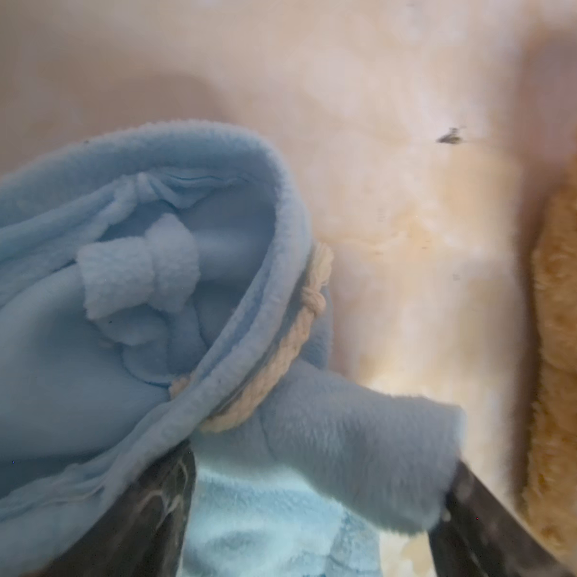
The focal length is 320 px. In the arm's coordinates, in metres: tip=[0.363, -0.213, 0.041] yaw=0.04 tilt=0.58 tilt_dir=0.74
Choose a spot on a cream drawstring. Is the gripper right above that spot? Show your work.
Cream drawstring: at (261, 385)
Spot straight below the gripper: (301, 461)
Error right in the image ≈ -0.013 m
Error up in the image ≈ 0.026 m
Image right, in the arm's axes = (cos(yaw), sin(yaw)) = (cos(0.04), sin(0.04)) = (0.999, 0.040)
Image up, in the arm's axes = (-sin(yaw), cos(yaw)) = (-0.040, 0.999)
Move = error right × image right + error up × image up = -0.013 × (0.999, 0.040) + 0.026 × (-0.040, 0.999) = (-0.014, 0.025) m
New position = tip + move = (0.363, -0.213) + (-0.014, 0.025) = (0.349, -0.188) m
Length of the move = √((-0.014)² + 0.025²) = 0.029 m
Lined up (within 0.02 m)? 0.029 ≥ 0.02, so no
